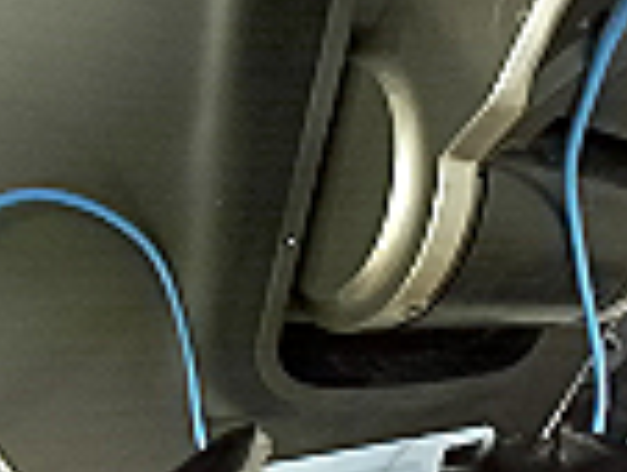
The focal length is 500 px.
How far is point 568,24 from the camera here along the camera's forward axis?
146mm

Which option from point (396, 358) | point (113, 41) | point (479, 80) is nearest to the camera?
point (479, 80)

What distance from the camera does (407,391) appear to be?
266 mm

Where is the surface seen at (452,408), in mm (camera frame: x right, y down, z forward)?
(92, 115, 323)

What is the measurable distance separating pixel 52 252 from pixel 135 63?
0.262 ft

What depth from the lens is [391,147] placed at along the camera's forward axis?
0.173 metres

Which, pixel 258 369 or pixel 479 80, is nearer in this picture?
pixel 479 80

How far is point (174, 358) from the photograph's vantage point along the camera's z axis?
22.5 centimetres

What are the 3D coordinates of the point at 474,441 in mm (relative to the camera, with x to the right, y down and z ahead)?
(113, 144, 338)

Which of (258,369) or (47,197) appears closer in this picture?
(47,197)

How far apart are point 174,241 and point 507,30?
150mm

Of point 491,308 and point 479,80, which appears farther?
point 491,308

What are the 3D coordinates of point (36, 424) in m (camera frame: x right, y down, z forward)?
(-0.113, 0.077, 0.200)

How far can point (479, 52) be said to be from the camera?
0.156m

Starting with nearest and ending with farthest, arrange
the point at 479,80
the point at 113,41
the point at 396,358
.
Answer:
the point at 479,80 → the point at 113,41 → the point at 396,358

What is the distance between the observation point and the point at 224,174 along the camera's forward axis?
215 mm

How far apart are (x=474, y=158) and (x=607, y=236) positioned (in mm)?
90

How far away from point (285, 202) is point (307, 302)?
4.4 centimetres

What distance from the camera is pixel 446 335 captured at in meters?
0.327

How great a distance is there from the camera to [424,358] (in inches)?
11.63

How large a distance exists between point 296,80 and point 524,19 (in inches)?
3.37

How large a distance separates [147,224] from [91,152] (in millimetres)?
35

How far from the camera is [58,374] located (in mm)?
201
